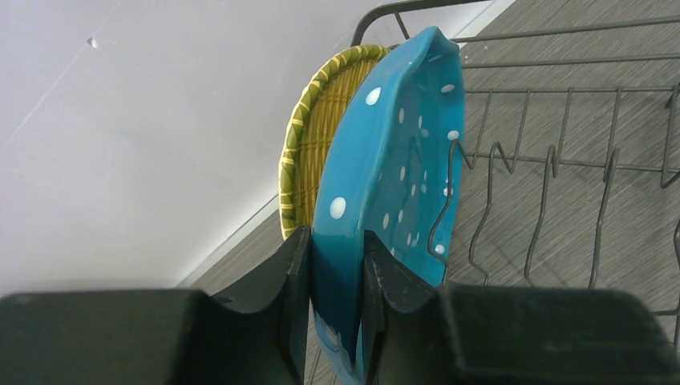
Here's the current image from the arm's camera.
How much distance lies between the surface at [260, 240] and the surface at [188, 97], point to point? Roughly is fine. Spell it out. eighteen centimetres
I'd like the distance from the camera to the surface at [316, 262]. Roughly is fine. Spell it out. twelve centimetres
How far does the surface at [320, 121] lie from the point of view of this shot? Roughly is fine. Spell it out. nineteen centimetres
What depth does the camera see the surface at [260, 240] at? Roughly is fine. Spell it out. forty-one centimetres
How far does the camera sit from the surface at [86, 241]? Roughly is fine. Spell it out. thirty-six centimetres
